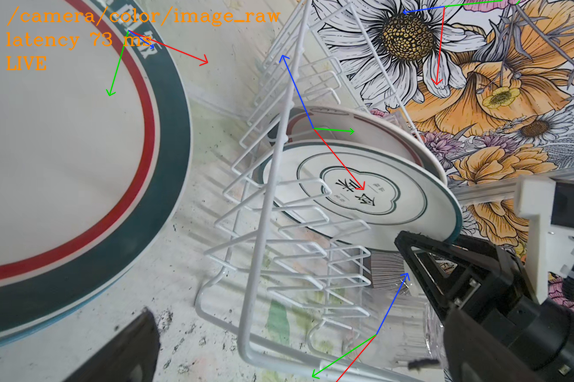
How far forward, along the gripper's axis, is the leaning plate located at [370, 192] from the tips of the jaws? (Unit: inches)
That'd be 6.9 inches.
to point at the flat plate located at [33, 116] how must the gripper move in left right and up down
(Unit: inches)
5.4 inches left and 1.6 inches up, then it's aligned.
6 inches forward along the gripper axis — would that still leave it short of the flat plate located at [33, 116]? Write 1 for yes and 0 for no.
0
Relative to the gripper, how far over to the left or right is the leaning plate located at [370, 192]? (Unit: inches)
From here, 2.6 inches right.
